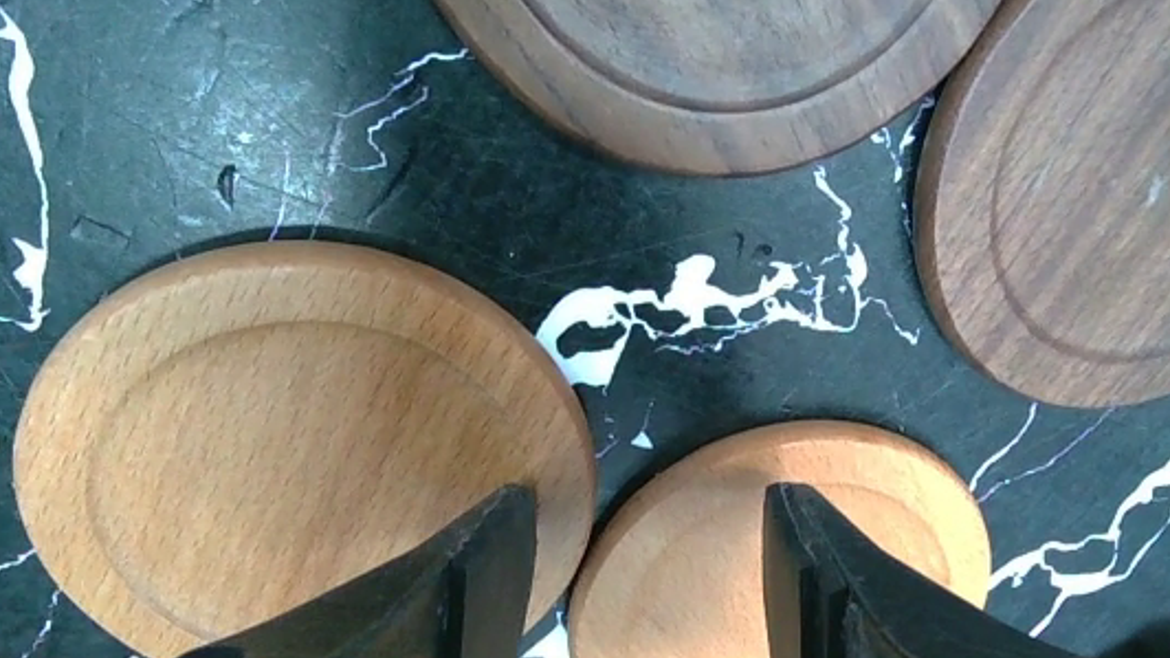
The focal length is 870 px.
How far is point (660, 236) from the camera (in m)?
0.14
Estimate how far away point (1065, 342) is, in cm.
15.8
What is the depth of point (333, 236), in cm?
12.9
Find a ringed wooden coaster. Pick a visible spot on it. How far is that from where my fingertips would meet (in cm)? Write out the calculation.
Where the fingertips would meet: pixel (647, 497), depth ~ 14.9 cm
Ringed wooden coaster: pixel (265, 419), depth ~ 13.2 cm
Ahead = object depth - fingertip depth = 13.2 - 14.9 = -1.7 cm
Right of the fingertips ~ -5.8 cm
Down from the fingertips ~ -1.4 cm
Distance = sqrt(ahead**2 + right**2 + down**2) = sqrt((-1.7)**2 + (-5.8)**2 + (-1.4)**2) = 6.2 cm
